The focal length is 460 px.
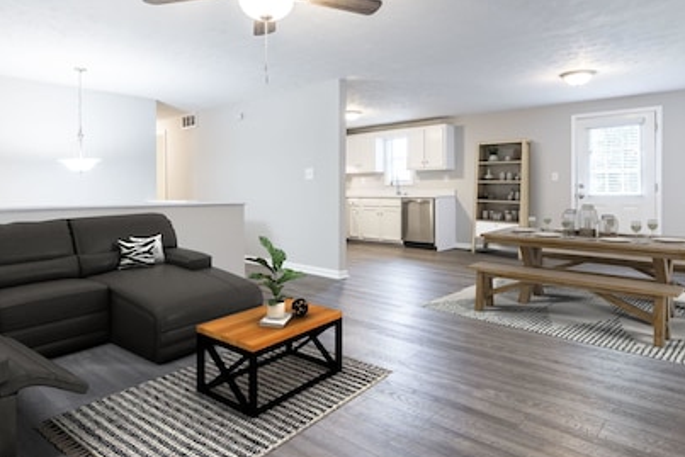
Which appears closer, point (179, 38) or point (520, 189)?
point (179, 38)

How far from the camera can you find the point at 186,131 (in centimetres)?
779

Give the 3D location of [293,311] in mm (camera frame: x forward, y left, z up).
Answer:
(2726, 305, -480)

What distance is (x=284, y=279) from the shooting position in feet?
8.40

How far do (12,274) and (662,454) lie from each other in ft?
12.7

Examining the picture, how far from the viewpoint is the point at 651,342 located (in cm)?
351

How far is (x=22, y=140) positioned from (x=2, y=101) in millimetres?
507

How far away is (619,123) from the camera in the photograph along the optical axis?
6.70 meters

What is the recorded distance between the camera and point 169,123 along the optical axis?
822cm

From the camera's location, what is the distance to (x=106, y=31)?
3.58m

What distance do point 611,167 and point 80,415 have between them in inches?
281

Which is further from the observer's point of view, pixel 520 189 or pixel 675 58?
pixel 520 189

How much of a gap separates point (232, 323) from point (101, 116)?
4.85 meters

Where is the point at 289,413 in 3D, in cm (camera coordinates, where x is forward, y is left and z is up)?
(234, 28, -91)

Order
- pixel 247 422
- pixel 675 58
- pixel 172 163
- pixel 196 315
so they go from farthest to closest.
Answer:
pixel 172 163, pixel 675 58, pixel 196 315, pixel 247 422

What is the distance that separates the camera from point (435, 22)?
139 inches

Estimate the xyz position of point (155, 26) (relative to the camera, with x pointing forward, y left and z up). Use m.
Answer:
(3.46, 1.52, 1.64)

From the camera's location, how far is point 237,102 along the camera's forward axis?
6683 mm

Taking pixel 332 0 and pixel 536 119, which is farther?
pixel 536 119

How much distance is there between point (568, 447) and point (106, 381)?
2417 millimetres

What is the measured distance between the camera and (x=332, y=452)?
204cm

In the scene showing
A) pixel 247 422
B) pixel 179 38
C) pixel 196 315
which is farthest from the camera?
pixel 179 38

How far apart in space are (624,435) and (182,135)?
7.48 metres
